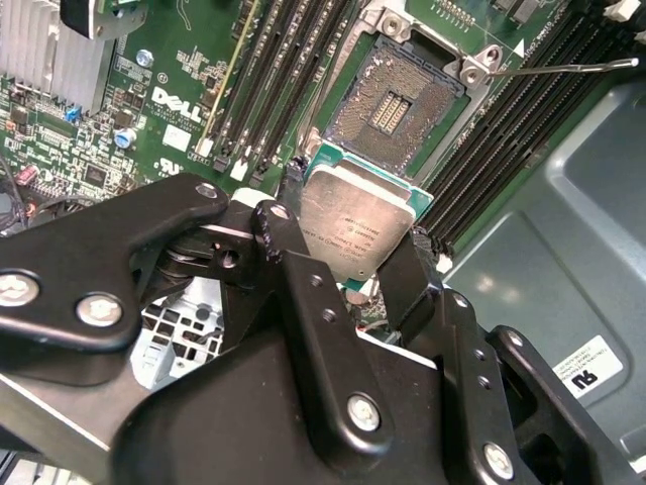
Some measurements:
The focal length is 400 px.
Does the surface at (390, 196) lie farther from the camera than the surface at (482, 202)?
no

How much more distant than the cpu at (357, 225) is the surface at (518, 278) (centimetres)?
6.4 cm

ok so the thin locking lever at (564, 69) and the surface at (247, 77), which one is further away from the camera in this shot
the surface at (247, 77)

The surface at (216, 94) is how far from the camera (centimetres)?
20.5 cm

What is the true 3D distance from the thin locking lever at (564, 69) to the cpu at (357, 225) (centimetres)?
10.0 cm

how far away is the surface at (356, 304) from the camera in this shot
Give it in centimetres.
28.6 cm

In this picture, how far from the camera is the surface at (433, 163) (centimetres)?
22.4 cm

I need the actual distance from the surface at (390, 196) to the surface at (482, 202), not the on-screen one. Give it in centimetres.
11.6 cm

